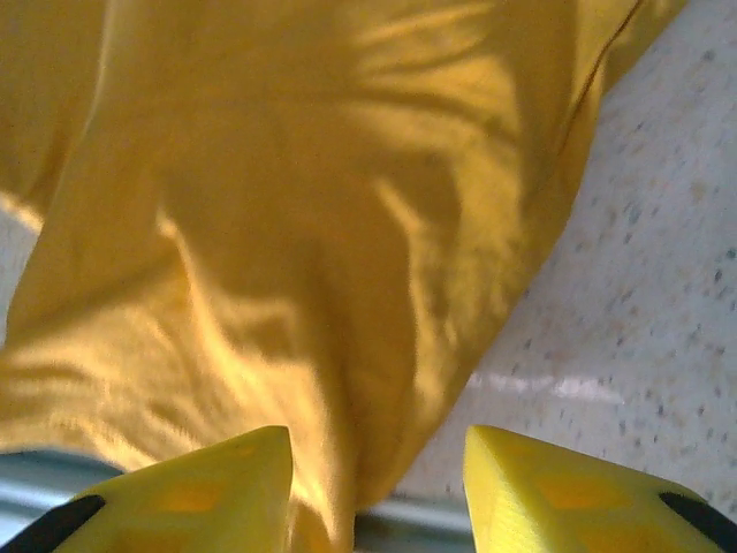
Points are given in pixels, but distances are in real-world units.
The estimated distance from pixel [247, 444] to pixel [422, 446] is 7.9 centimeters.
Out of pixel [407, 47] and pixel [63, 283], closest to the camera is pixel [407, 47].
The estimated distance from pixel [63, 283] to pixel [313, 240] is 9.5 centimeters.
